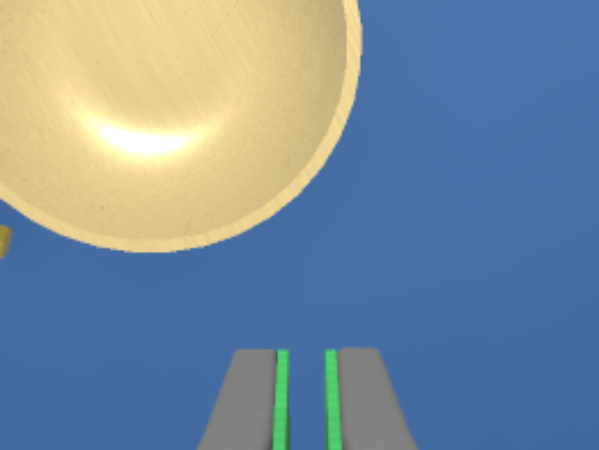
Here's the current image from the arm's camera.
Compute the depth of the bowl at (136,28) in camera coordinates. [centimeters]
23.5 cm.

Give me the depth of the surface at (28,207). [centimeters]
22.8 cm.

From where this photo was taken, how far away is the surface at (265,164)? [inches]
9.2 in.

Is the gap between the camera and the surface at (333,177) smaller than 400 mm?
Yes.

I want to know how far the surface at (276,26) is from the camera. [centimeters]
23.2 cm.

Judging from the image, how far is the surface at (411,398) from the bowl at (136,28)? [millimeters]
123 mm.

